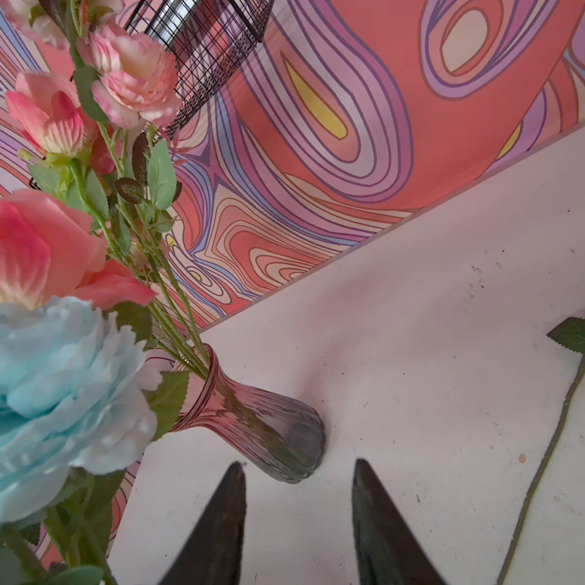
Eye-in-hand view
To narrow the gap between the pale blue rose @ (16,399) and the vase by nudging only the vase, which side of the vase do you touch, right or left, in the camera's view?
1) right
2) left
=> 1
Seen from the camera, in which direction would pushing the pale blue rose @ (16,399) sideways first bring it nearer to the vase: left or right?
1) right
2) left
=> 1
